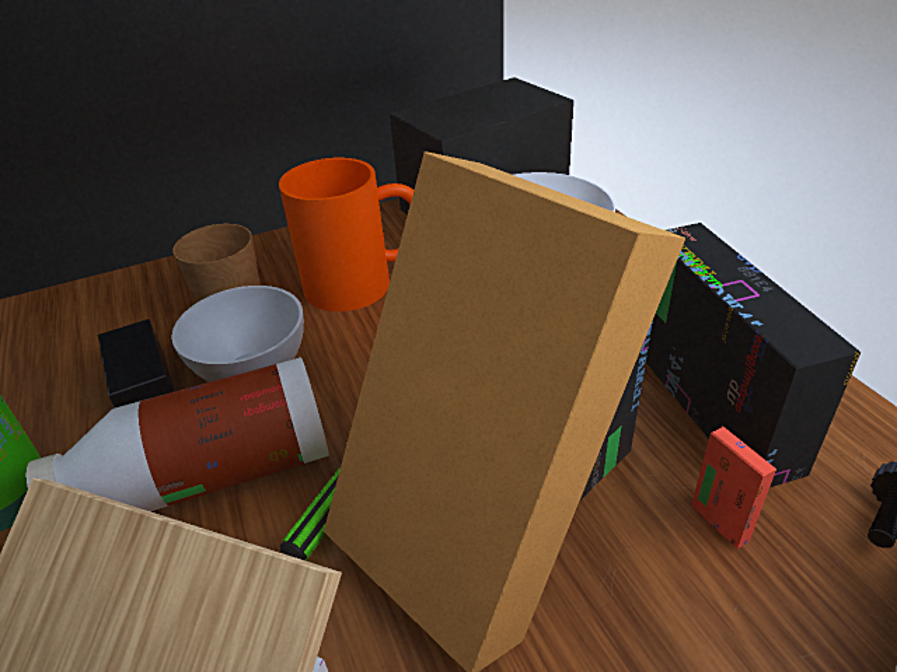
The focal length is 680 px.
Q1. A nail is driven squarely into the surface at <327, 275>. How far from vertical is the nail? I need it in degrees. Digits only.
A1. 90

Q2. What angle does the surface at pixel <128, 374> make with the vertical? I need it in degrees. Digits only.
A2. 90

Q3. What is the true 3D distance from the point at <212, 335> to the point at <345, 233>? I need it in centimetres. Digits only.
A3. 12.0

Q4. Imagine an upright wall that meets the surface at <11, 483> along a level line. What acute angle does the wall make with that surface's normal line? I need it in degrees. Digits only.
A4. 90

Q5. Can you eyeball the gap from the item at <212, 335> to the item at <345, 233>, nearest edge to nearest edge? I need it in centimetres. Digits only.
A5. 3.9

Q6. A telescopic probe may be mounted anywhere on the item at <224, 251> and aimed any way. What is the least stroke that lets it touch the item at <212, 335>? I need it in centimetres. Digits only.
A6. 1.4

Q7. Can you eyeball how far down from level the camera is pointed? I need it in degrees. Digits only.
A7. 39

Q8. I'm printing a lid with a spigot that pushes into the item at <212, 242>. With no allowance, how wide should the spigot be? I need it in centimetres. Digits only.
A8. 5.5

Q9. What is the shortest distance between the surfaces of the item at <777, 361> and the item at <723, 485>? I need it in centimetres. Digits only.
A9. 2.6

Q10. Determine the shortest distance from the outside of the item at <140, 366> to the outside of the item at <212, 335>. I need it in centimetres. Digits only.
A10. 1.3

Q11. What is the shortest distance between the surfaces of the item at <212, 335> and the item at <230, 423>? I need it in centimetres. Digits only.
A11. 1.3

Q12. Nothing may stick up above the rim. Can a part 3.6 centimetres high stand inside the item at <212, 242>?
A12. yes

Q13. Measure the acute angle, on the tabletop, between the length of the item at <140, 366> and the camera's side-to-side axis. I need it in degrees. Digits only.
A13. 62

